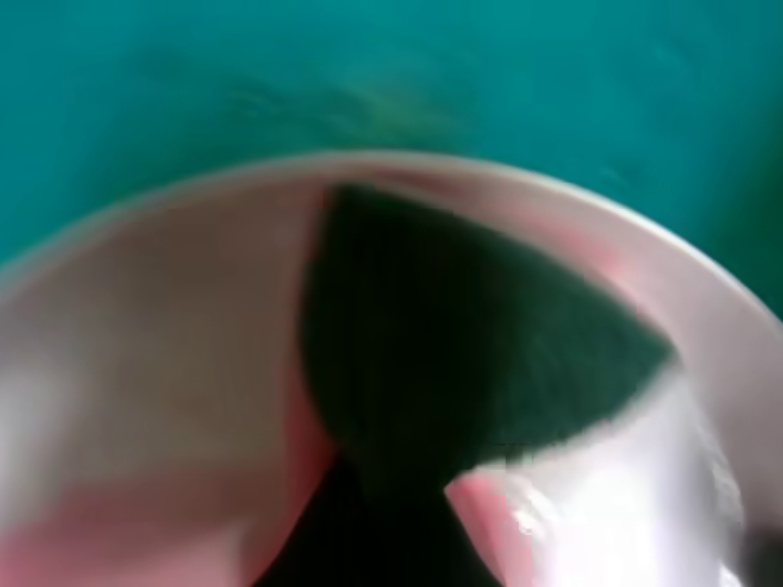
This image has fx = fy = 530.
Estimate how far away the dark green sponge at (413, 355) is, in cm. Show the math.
Physical span ≈ 6.4 cm
Opposite edges: (300, 317), (600, 419)
Span in the image = sqrt((600 - 300)^2 + (419 - 317)^2) = 317 px
Distance = focal length * physical span / span in the image = 530 * 6.4 / 317 = 10.7 cm
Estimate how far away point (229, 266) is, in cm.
9.6
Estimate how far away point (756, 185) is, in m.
0.108
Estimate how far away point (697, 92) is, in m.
0.104
